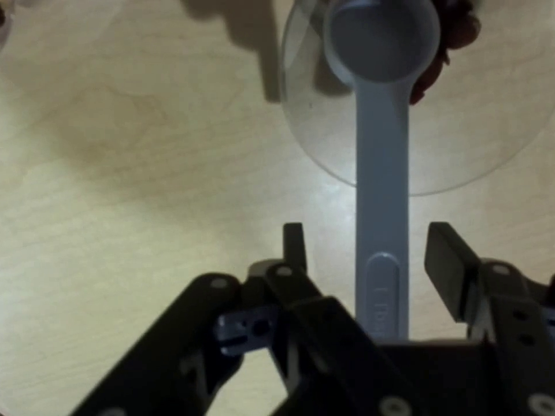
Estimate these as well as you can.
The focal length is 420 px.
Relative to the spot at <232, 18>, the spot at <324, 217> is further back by 6 centimetres.
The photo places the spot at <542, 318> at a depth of 9 centimetres.
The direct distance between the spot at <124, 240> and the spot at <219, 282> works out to 17 centimetres.
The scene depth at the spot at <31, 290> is 29 centimetres.
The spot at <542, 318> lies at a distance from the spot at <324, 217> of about 15 centimetres.
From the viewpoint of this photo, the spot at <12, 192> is 25 centimetres away.
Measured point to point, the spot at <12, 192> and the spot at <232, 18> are 16 centimetres apart.
